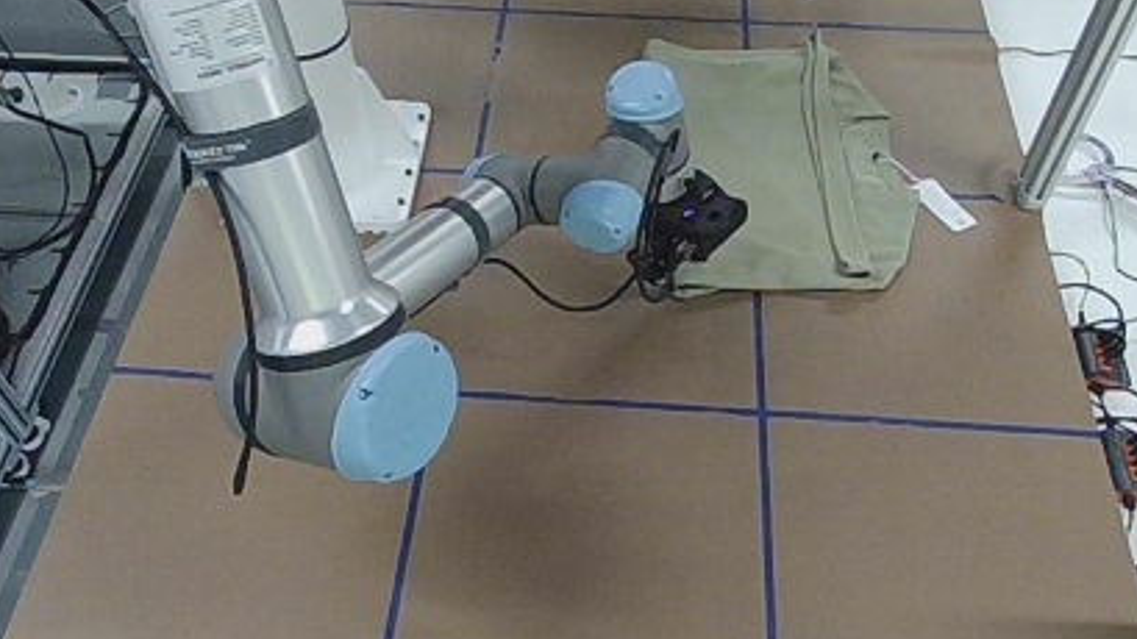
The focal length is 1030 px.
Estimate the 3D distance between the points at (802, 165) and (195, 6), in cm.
103.1
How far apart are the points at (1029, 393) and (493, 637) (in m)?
0.716
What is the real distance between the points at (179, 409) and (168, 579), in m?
0.229
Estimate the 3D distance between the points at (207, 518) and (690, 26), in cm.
111.5
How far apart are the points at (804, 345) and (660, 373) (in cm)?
19.1
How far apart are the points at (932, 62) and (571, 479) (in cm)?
97.1
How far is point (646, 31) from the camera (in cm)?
168.5
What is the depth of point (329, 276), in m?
0.726
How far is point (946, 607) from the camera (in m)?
1.092
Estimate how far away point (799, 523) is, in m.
1.150
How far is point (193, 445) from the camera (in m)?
1.198
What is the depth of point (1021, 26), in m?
1.864
